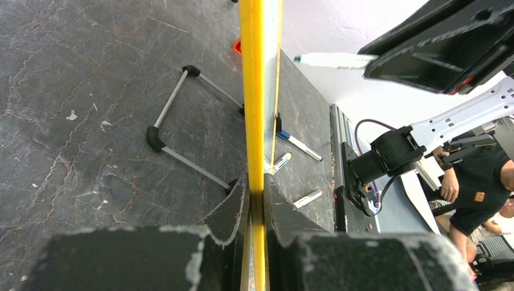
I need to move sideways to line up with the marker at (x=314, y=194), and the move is 8.8 cm to the right.
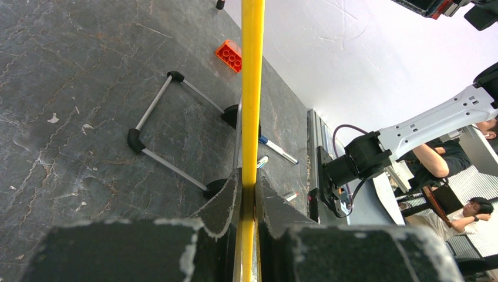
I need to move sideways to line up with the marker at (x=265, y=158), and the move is 2.2 cm to the right.
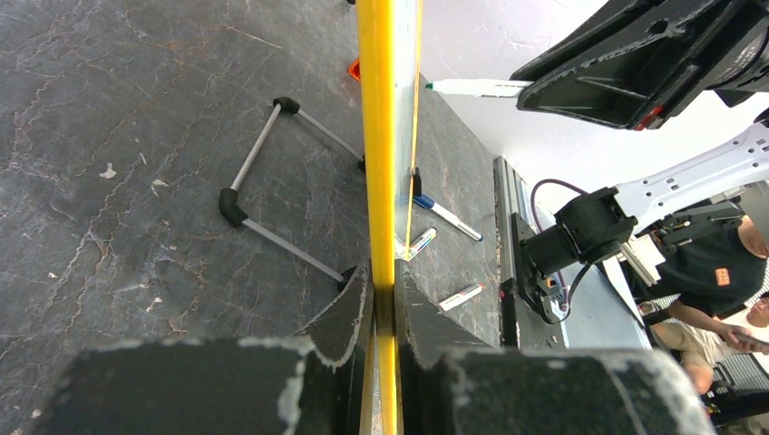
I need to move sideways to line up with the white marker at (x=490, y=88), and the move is 6.5 cm to the right.
